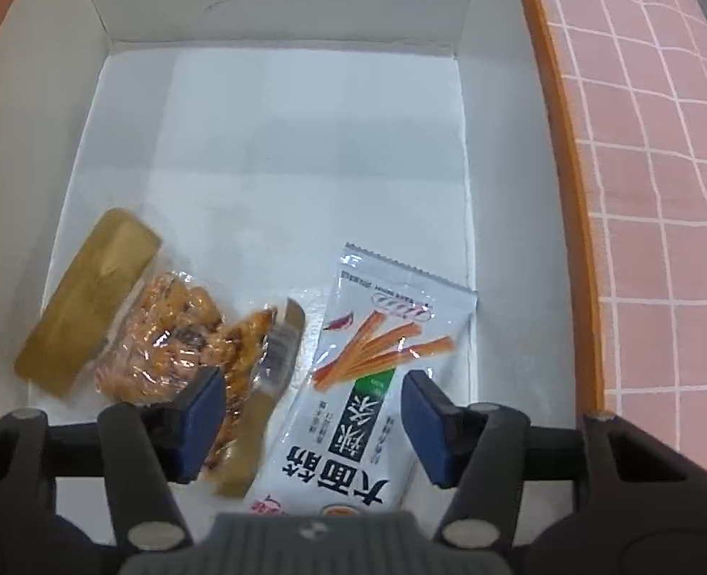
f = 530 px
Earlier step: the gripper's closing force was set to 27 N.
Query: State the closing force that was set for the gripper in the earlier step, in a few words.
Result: It was set to 27 N.
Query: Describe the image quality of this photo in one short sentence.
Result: The photo is slightly soft and grainy, but the objects are clear enough to make out.
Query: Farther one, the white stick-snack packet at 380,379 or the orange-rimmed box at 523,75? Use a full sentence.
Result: Between the white stick-snack packet at 380,379 and the orange-rimmed box at 523,75, the greater distance from the camera belongs to the white stick-snack packet.
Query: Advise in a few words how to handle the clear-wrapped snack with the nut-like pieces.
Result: Grip gently to avoid crushing it.
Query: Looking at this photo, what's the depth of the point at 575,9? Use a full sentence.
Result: The z-distance from the camera to the point at 575,9 is 30.8 cm.
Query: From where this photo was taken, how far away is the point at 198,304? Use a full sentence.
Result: The point at 198,304 lies at roughly 22.1 cm from the camera.
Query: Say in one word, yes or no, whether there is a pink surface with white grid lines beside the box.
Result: Yes
